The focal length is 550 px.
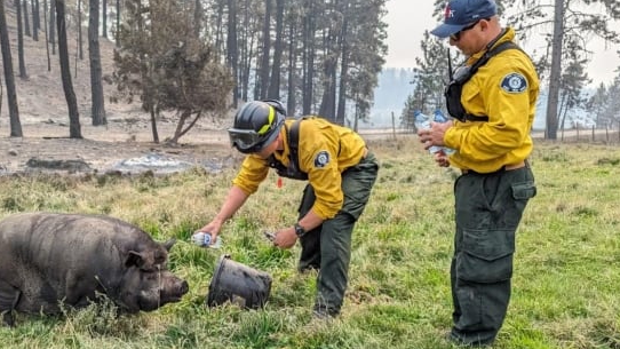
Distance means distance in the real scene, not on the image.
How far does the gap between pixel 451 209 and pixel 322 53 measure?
4029 centimetres

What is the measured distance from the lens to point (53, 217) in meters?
4.42

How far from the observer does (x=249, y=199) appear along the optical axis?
9.36 m

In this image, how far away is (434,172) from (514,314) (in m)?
9.58

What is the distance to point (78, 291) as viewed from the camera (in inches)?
162

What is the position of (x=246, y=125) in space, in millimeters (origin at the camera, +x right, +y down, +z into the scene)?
(-453, -349, 3907)

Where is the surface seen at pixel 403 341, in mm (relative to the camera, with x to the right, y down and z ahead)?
(631, 1139, 3829)

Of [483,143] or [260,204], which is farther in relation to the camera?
[260,204]

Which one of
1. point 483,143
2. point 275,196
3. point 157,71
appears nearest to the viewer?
point 483,143

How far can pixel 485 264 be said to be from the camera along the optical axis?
342 cm

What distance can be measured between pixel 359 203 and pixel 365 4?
136ft

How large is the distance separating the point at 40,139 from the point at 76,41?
37723 millimetres

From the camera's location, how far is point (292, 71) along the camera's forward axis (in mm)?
39812

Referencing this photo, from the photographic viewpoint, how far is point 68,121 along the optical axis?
3142 centimetres

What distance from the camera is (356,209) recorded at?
14.3ft

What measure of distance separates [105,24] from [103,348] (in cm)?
5338

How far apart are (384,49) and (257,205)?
39757 mm

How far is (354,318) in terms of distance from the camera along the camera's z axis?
4.24 m

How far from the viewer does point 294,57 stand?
43.4 m

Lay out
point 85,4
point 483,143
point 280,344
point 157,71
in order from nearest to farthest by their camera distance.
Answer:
point 483,143
point 280,344
point 157,71
point 85,4

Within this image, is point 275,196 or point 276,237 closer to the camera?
point 276,237

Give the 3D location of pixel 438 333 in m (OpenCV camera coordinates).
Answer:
(0.89, 1.10, 3.91)

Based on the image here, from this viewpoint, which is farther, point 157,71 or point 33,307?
point 157,71
